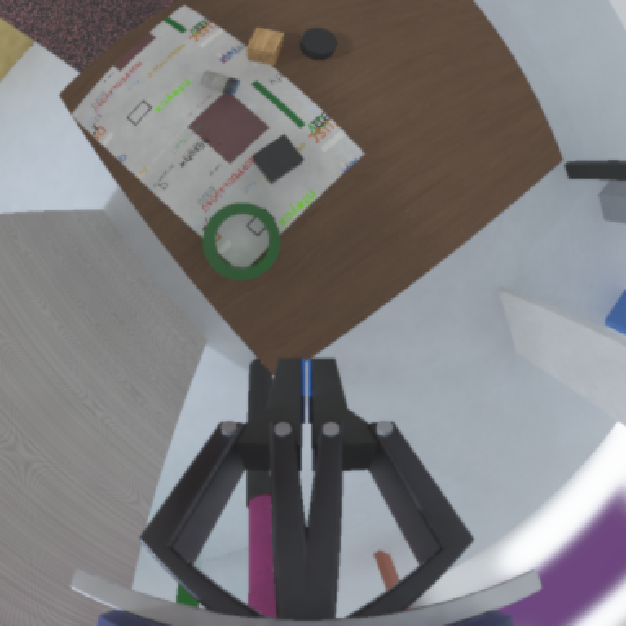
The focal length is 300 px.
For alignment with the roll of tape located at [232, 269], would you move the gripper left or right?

left

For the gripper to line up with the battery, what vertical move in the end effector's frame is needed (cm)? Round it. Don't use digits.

up twenty centimetres

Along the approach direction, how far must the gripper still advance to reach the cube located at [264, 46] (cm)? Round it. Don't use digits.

thirty-four centimetres

